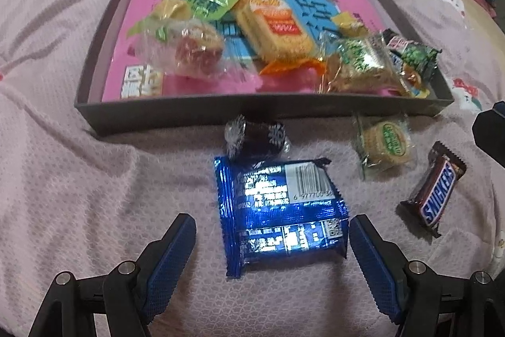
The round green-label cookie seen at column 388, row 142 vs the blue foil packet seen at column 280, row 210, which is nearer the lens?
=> The blue foil packet
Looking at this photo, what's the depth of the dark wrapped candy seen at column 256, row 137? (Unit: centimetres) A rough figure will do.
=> Approximately 14 centimetres
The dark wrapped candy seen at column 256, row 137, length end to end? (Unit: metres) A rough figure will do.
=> Approximately 0.04 metres
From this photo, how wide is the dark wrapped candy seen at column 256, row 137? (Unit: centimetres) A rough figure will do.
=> Approximately 2 centimetres
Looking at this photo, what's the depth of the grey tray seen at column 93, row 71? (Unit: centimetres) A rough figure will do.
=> Approximately 12 centimetres
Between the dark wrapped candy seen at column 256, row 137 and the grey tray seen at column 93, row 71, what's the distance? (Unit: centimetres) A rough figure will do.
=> Approximately 12 centimetres
